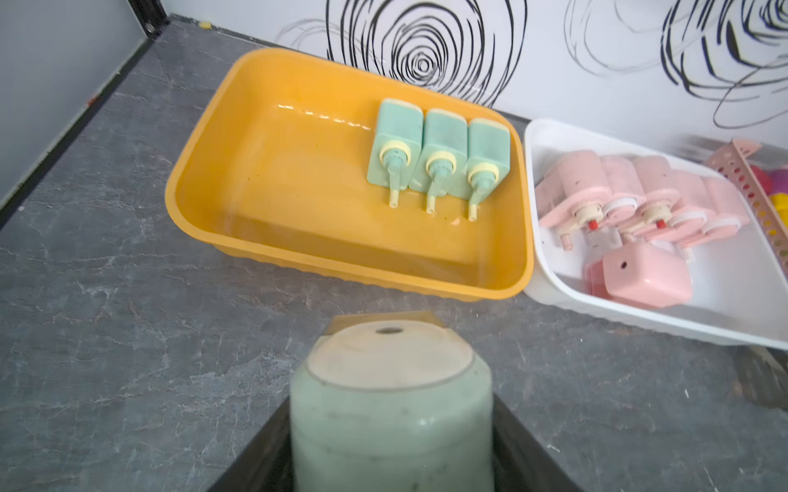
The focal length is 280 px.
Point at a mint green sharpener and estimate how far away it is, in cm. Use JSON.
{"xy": [390, 408], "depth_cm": 6.0}
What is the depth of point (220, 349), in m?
0.260
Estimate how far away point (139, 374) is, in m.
0.241
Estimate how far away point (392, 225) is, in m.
0.345
